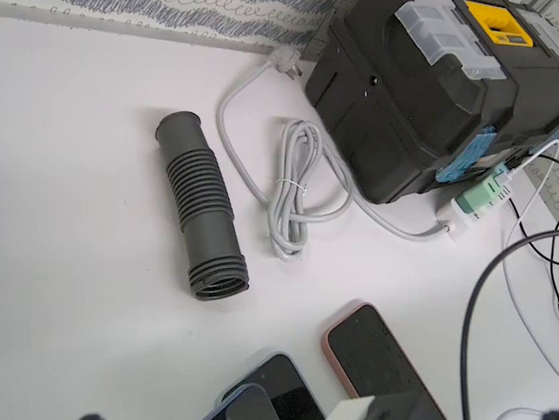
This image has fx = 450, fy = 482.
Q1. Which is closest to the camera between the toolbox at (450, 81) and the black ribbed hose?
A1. The black ribbed hose

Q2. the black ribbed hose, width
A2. 44 millimetres

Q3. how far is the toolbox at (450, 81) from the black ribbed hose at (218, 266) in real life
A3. 274 millimetres

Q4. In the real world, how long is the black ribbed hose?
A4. 166 millimetres

